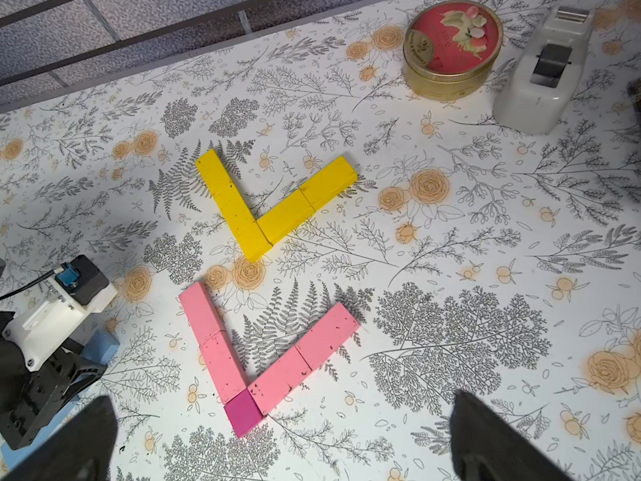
Depth-wise, pixel (x=456, y=96) or pixel (x=479, y=431): which comes first? Answer in a sentence.
Answer: The nearer to the camera, of pixel (x=456, y=96) and pixel (x=479, y=431), is pixel (x=479, y=431).
For the log: distance between the round red-and-gold tin at pixel (x=451, y=46) and the white tape dispenser at pixel (x=539, y=73) (inches)? Answer in a sentence.
Answer: The white tape dispenser at pixel (x=539, y=73) lies at a distance from the round red-and-gold tin at pixel (x=451, y=46) of about 3.5 in.
Give me the depth of the white tape dispenser at pixel (x=539, y=73). I need it in inches. Answer in a sentence.
Answer: In this image, the depth of the white tape dispenser at pixel (x=539, y=73) is roughly 13.9 in.
From where this photo was taken, how far away is the round red-and-gold tin at pixel (x=451, y=46) (inches)? Answer in a sentence.
Answer: From the viewpoint of this photo, the round red-and-gold tin at pixel (x=451, y=46) is 15.1 in away.
the depth at pixel (x=298, y=319) (inches)? Tell me briefly.
Answer: Pixel (x=298, y=319) has a depth from the camera of 14.3 in.
Depth check: which is nearer the camera, pixel (x=283, y=17) or pixel (x=406, y=260)? Answer in a sentence.
Answer: Between pixel (x=283, y=17) and pixel (x=406, y=260), the one more in the foreground is pixel (x=406, y=260).
Depth of pixel (x=97, y=371) from the viewer (inches)? Tell me briefly.
Answer: Along the camera's viewing axis, pixel (x=97, y=371) is 14.1 in out.
